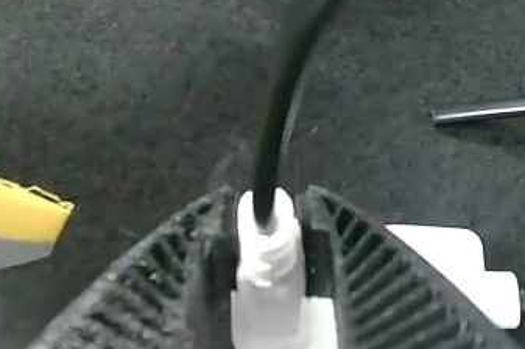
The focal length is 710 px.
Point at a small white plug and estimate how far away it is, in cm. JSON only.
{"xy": [265, 301], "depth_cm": 12.4}
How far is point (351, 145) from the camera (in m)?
0.17
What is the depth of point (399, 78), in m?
0.18
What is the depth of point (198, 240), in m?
0.12
